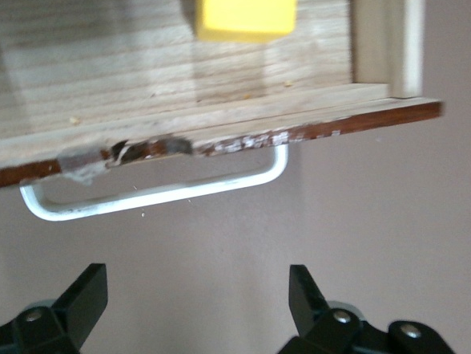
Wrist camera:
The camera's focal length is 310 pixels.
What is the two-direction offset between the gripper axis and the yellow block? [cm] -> 2.8 centimetres right, then 15.8 centimetres up
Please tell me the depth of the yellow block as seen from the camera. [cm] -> approximately 19.0 centimetres
